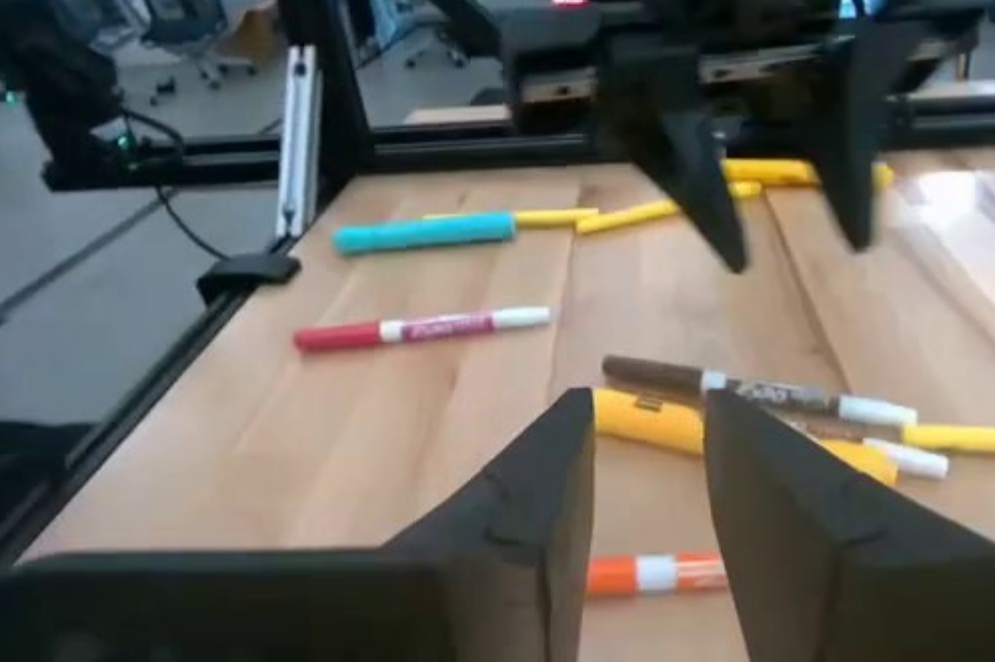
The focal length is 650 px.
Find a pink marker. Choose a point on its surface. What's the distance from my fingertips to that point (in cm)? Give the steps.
Where the fingertips would meet: pixel (655, 417), depth ≈ 10.9 cm
Pink marker: pixel (449, 325), depth ≈ 34.5 cm
Ahead = object depth − fingertip depth = 34.5 − 10.9 = 23.6 cm
Right of the fingertips ≈ -8.6 cm
Down from the fingertips ≈ -0.9 cm
Straight-line distance = √(ahead² + right² + down²) = √(23.6² + (-8.6)² + (-0.9)²) = 25.1 cm
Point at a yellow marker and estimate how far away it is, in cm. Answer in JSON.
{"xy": [635, 219], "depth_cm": 44.1}
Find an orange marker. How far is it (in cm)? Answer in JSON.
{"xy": [627, 575], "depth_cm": 21.5}
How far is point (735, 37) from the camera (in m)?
0.235
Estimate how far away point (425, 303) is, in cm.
37.8
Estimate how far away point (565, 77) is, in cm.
22.8
